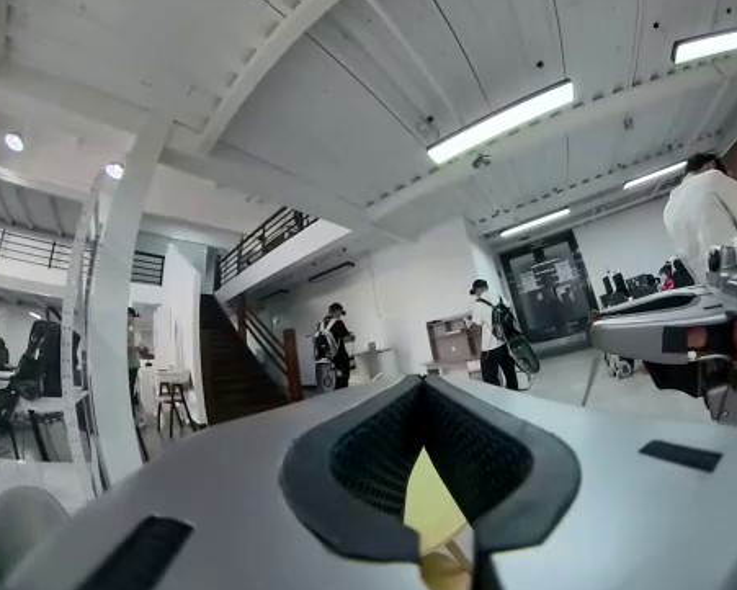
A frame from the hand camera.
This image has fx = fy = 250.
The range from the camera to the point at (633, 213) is 3.25 m.
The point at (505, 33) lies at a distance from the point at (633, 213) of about 5.40 m.
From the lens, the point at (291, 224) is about 4.88 m away.
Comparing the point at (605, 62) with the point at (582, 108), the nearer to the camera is the point at (605, 62).
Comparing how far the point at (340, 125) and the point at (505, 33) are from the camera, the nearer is the point at (505, 33).
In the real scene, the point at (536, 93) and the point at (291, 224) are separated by 4.65 m, point to point.
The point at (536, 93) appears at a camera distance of 1.07 m.
